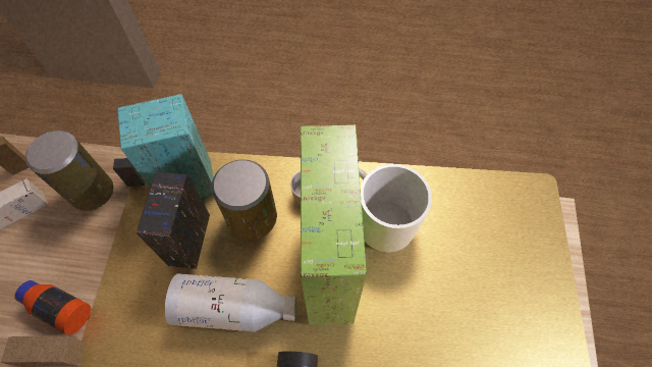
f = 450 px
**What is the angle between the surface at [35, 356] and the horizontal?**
around 1°

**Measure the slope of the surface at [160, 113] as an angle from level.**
around 0°

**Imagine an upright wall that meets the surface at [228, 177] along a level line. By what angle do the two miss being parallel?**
around 90°

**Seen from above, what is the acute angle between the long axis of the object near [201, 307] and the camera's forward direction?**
around 85°

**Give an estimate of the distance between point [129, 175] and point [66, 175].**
around 4 inches

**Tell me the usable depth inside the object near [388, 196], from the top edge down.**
around 4 inches

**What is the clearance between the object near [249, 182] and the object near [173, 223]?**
around 1 inch

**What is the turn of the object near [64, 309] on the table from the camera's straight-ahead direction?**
around 65°

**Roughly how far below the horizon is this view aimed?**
around 62°

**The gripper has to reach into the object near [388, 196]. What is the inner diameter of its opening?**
around 3 inches

